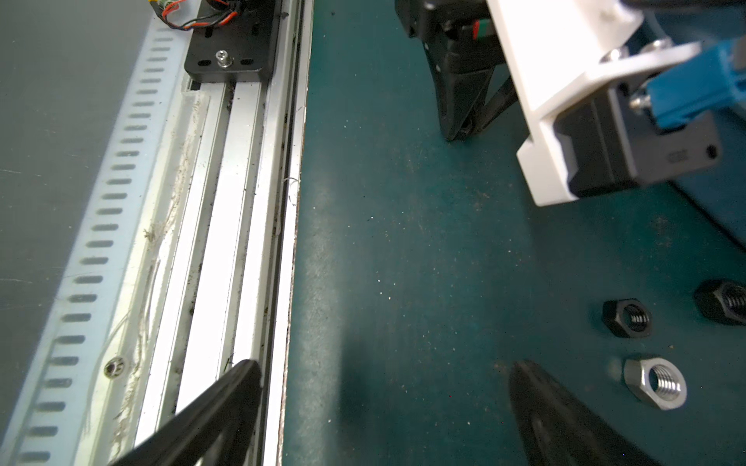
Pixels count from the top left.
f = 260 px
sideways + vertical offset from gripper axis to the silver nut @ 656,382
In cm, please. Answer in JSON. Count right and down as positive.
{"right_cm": 16.7, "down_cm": 6.2}
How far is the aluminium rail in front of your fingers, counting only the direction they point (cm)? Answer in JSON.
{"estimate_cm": 11.5}
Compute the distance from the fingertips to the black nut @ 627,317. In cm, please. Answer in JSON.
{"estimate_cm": 17.6}
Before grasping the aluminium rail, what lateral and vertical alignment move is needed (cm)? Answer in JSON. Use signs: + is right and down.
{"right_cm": -10.2, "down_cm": -1.8}
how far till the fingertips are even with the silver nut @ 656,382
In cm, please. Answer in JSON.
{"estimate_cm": 4.2}
